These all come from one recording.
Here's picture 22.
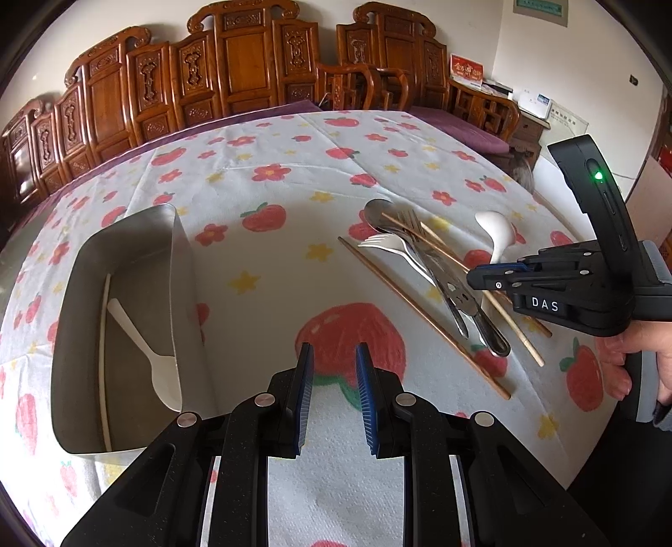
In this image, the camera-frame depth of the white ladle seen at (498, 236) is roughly 8.3 inches.
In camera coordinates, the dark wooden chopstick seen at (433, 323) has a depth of 7.6 inches.
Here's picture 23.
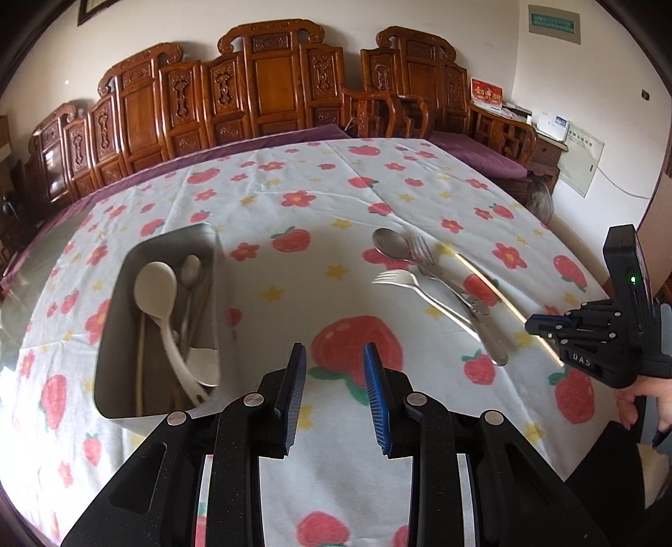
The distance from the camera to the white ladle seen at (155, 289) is 8.8 inches.
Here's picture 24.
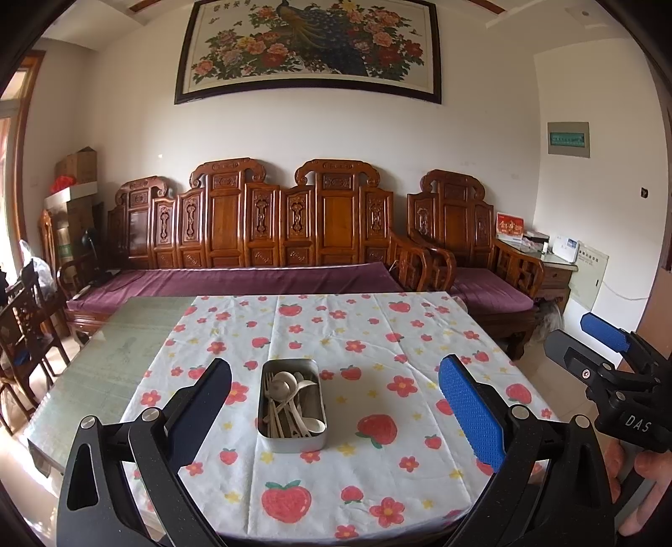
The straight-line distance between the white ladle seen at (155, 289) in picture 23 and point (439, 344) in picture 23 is 11.4 inches.
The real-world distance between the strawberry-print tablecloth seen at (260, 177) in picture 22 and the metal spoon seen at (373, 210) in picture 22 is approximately 6.6 inches.
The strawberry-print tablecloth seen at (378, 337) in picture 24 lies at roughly 28.9 inches from the camera.
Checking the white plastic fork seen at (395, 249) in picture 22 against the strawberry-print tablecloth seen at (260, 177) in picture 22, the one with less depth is the white plastic fork.
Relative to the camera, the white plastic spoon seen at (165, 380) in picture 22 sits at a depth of 5.4 inches.
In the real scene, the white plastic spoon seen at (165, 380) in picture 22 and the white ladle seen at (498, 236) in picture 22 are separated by 11.8 inches, point to point.
